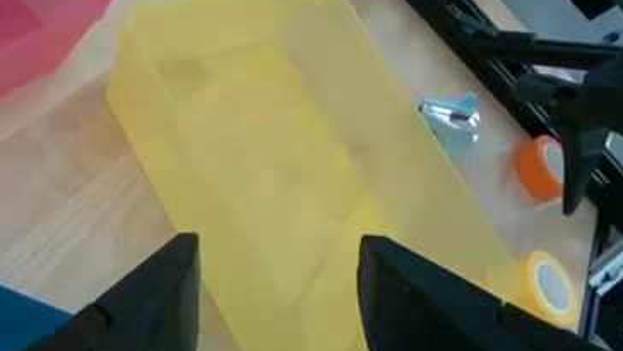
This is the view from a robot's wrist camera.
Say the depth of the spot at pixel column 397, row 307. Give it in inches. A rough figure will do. 4
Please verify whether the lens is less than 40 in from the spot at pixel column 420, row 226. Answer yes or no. Yes
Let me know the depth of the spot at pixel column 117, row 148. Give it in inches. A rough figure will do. 13
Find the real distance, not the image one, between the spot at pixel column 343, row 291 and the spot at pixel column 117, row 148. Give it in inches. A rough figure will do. 7
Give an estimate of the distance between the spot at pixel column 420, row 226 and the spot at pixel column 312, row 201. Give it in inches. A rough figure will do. 3
